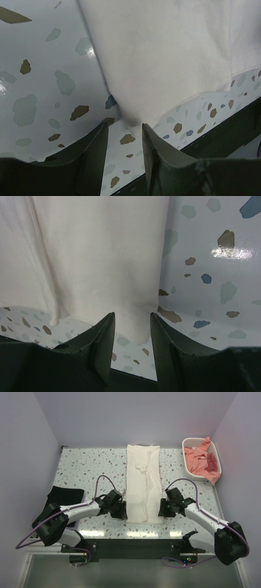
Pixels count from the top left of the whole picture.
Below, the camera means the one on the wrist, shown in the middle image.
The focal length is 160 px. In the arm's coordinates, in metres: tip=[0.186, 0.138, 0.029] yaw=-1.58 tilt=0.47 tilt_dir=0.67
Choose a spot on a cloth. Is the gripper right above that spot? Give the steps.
Cloth: at (94, 253)
Where the gripper would land: (137, 306)
Offset right in the image ≈ -0.042 m
Offset up in the image ≈ 0.051 m
Image right, in the arm's axes = (cos(yaw), sin(yaw)) = (cos(-1.58), sin(-1.58)) = (-0.009, -1.000)
Image up, in the arm's axes = (-sin(yaw), cos(yaw)) = (1.000, -0.009)
Move = offset right × image right + offset up × image up = -0.042 × (-0.009, -1.000) + 0.051 × (1.000, -0.009) = (0.051, 0.042) m
Target = tip + move = (0.186, 0.138) + (0.051, 0.042) = (0.237, 0.180) m
Length of the move = √(0.051² + 0.042²) = 0.066 m
Lined up (within 0.02 m)? 0.066 ≥ 0.02, so no
